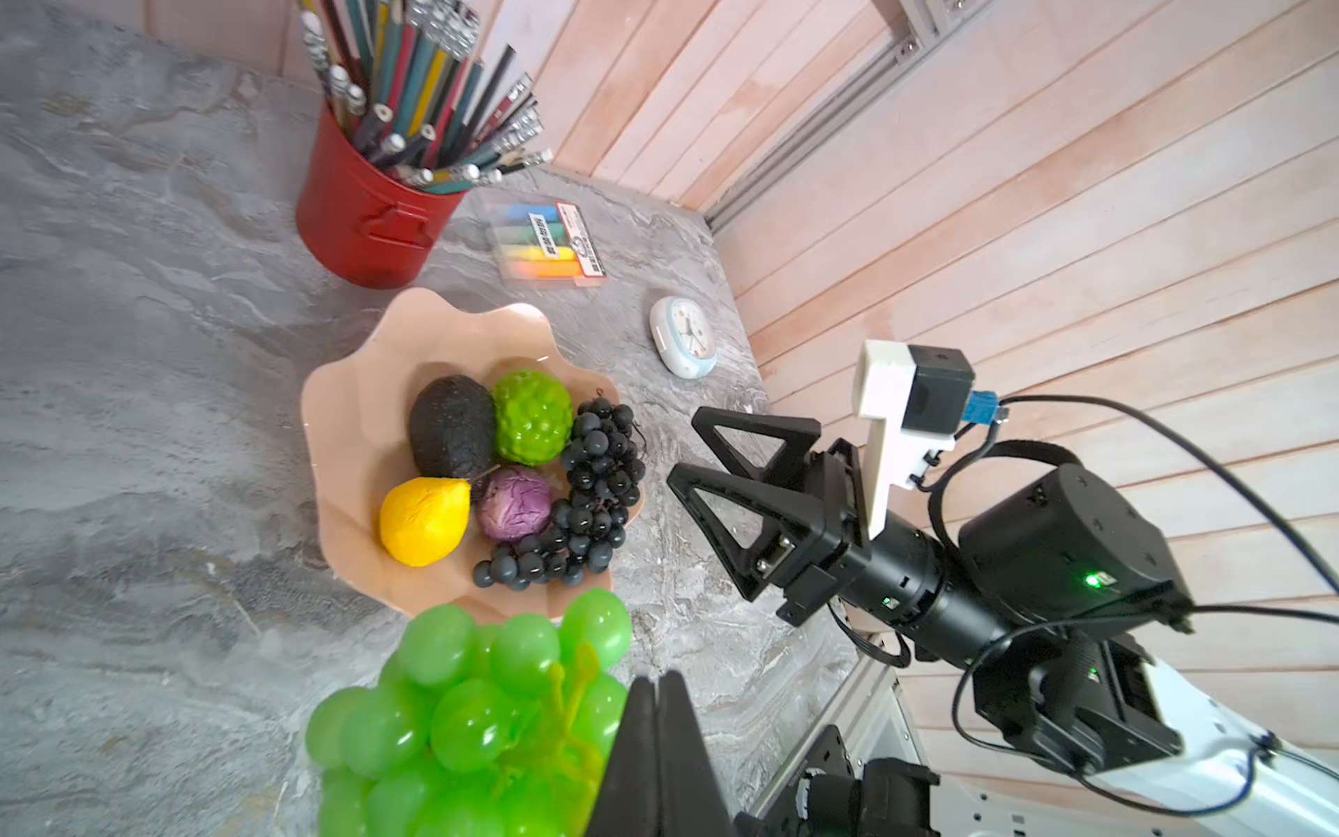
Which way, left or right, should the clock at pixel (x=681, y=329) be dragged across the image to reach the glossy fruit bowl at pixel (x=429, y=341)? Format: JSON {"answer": "left"}
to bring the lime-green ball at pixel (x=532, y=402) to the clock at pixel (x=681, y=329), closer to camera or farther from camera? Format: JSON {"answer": "farther"}
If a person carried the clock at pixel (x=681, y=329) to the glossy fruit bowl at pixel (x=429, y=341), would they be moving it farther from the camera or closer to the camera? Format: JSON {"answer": "closer"}
